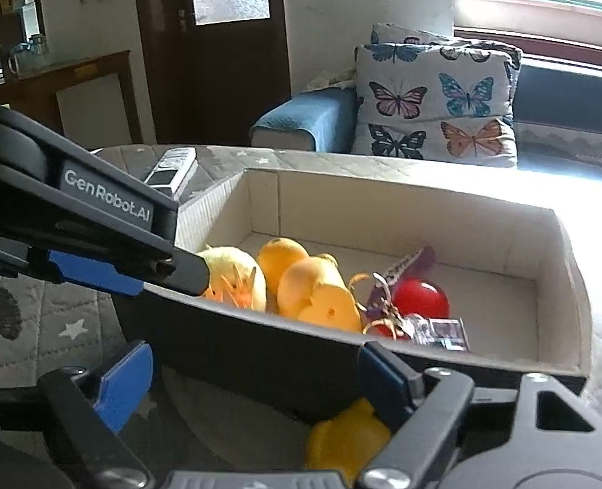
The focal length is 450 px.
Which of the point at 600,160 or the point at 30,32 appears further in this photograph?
the point at 30,32

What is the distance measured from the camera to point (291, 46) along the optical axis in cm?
195.7

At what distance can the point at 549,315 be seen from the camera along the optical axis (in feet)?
0.88

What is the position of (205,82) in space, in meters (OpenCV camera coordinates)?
(-0.523, -0.911, 2.361)

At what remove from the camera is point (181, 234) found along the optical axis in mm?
331

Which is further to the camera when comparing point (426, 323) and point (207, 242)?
point (207, 242)

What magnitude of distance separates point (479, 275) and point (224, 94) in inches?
87.71

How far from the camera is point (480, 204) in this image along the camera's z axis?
334mm

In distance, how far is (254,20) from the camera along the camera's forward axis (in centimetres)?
212.2

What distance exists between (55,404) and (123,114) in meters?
2.65

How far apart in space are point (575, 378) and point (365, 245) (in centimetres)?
24.2

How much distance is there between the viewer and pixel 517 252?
336 mm

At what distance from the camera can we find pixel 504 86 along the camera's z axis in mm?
1442

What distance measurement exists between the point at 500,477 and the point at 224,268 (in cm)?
22.5

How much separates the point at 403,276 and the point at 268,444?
0.483 ft

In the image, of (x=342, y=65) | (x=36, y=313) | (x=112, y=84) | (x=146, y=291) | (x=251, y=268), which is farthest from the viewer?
(x=112, y=84)

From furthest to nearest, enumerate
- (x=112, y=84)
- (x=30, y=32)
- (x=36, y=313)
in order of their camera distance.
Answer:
(x=30, y=32) > (x=112, y=84) > (x=36, y=313)

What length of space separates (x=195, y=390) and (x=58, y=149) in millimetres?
203

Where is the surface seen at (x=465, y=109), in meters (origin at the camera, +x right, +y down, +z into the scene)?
(0.598, -0.476, 1.480)

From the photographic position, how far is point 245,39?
7.104ft

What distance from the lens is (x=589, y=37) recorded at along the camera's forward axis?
1.87 m

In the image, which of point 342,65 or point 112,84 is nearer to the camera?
point 342,65

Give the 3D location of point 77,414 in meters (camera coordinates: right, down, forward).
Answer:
(-0.040, 0.031, 0.070)
